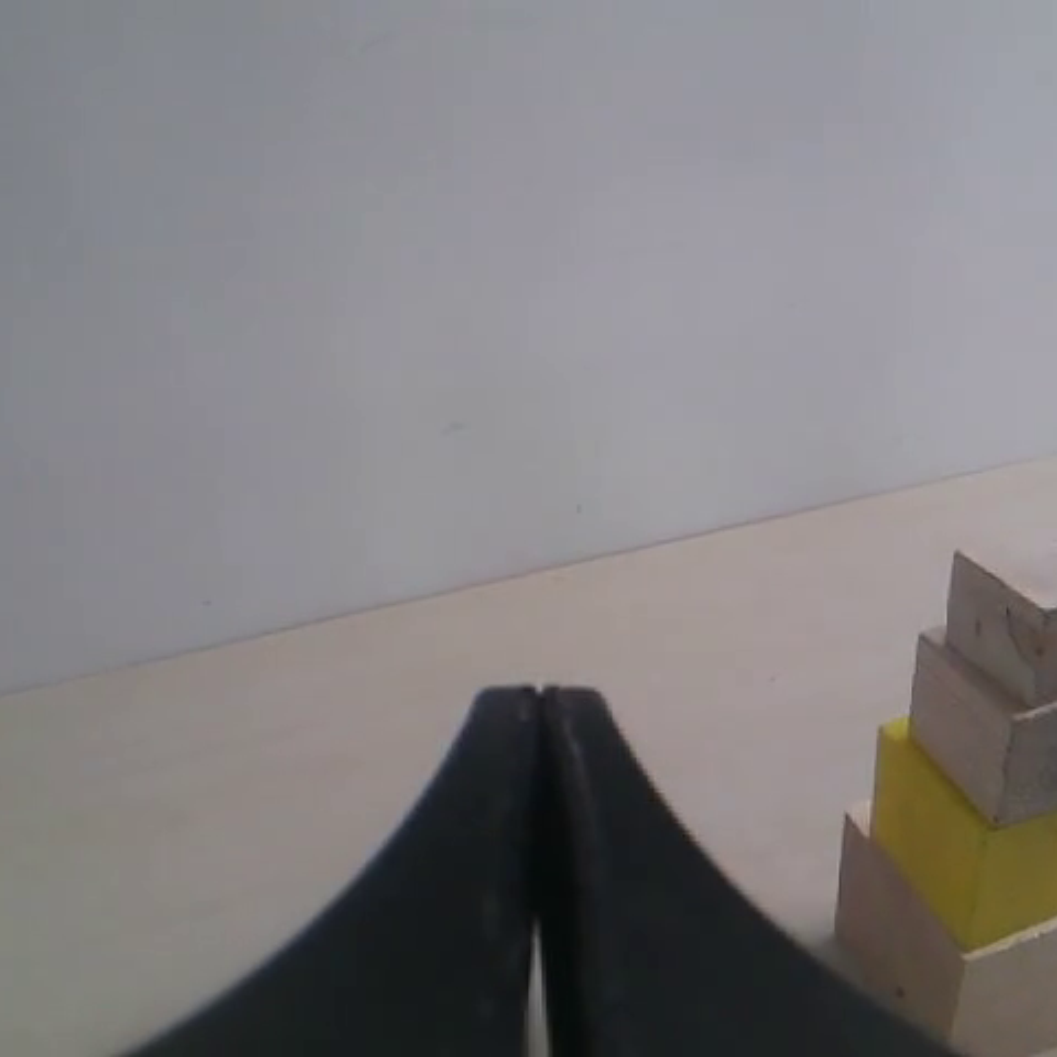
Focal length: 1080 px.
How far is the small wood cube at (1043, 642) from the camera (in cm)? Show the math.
True span ≈ 4.8 cm
Edge pixels: (1043, 549), (1043, 701)
Apparent span = 701 - 549 = 152 px
Depth = focal length × true span / apparent span = 1080 × 4.8 / 152 = 34.1 cm
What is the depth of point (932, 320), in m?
0.746
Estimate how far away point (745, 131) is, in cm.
63.6
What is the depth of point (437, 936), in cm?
7.1
